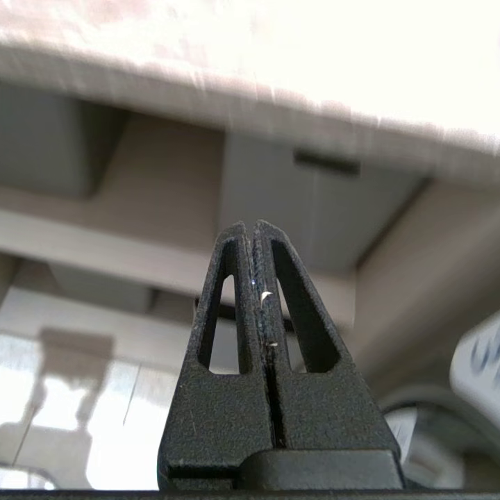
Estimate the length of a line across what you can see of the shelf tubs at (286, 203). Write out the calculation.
True size: about 22.4 cm
Endpoints: (221, 189), (385, 226)
Size in pixels = sqrt((385 - 221)^2 + (226 - 189)^2) = 168 px
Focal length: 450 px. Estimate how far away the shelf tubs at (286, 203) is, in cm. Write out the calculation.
Distance = focal length * true size / size in pixels = 450 * 22.4 / 168 = 60.0 cm
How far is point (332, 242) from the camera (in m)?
0.650
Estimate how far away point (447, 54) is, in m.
0.375
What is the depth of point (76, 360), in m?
1.069
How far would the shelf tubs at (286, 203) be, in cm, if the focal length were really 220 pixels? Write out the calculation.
Distance = focal length * true size / size in pixels = 220 * 22.4 / 168 = 29.3 cm
